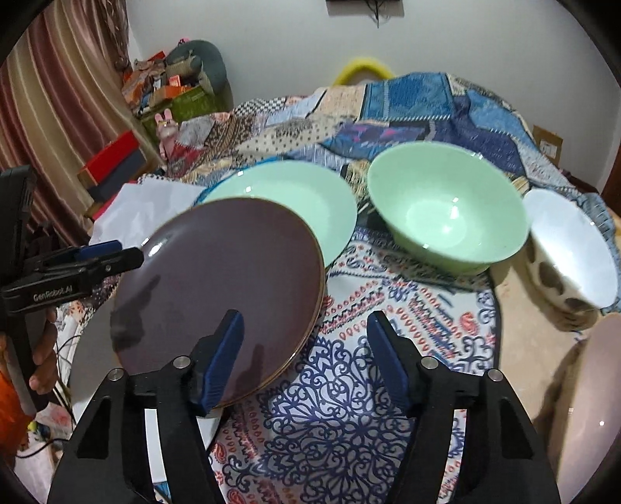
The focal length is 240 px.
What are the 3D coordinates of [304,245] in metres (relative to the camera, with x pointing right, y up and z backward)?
(0.000, 0.009, -0.178)

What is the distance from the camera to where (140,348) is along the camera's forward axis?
0.147 meters

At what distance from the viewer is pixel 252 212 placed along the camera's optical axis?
210mm

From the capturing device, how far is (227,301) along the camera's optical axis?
174 millimetres

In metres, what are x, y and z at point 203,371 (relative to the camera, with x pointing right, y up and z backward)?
(-0.034, -0.038, -0.069)

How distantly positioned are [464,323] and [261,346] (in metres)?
0.136

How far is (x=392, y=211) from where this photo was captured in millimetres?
193

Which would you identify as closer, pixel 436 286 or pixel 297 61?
pixel 436 286

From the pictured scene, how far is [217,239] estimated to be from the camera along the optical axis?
0.209 meters

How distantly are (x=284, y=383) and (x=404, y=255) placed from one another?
0.136 meters

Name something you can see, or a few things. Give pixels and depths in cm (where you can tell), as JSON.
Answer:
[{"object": "white bowl", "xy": [575, 248]}, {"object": "pink plate", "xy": [594, 407]}, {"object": "pale green plate", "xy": [303, 198], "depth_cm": 26.7}, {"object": "red box", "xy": [113, 159], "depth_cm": 66.5}, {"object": "white plate", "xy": [93, 384]}, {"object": "pink bunny toy", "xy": [167, 132], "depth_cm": 73.8}]

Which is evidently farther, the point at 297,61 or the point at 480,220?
the point at 297,61

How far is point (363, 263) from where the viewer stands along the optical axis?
18.7 centimetres

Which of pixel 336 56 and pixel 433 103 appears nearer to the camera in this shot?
pixel 433 103

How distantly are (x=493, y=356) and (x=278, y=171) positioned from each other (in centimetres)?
29.6

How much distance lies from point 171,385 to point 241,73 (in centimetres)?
176.3

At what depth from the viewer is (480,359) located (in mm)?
113

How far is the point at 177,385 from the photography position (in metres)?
0.060
